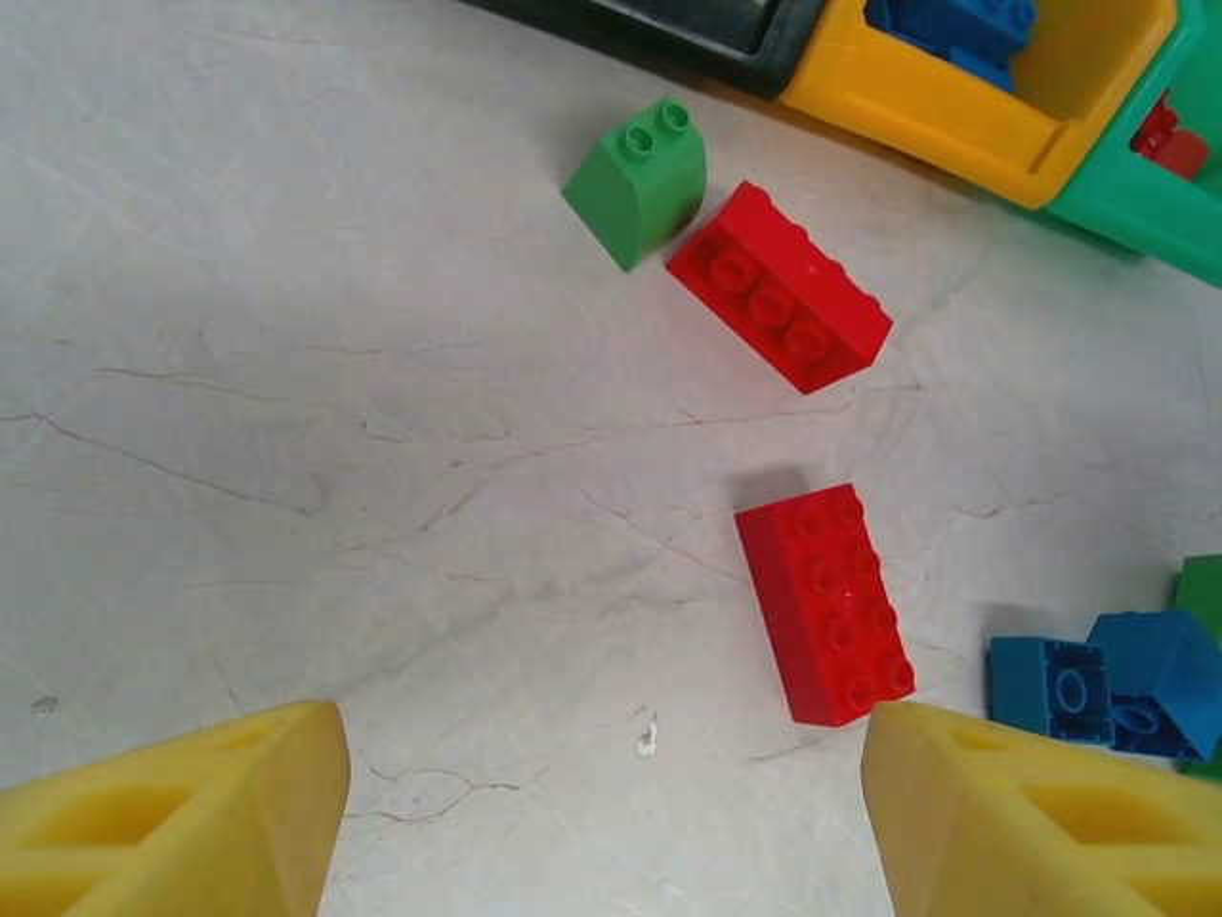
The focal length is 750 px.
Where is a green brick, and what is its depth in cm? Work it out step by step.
Position in the image: (634, 191)
Edge pixels: (587, 224), (702, 138)
Size in the image = √((702 - 587)² + (224 - 138)²) = 144 px
Actual size ≈ 4.1 cm
Depth = focal length × actual size / size in the image = 750 × 4.1 / 144 = 21.4 cm
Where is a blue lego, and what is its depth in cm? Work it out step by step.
Position in the image: (1045, 682)
Edge pixels: (990, 680), (1109, 697)
Size in the image = √((1109 - 990)² + (697 - 680)²) = 120 px
Actual size ≈ 3.7 cm
Depth = focal length × actual size / size in the image = 750 × 3.7 / 120 = 23.1 cm
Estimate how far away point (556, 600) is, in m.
0.198
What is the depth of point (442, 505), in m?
0.192
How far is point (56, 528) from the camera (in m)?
0.157
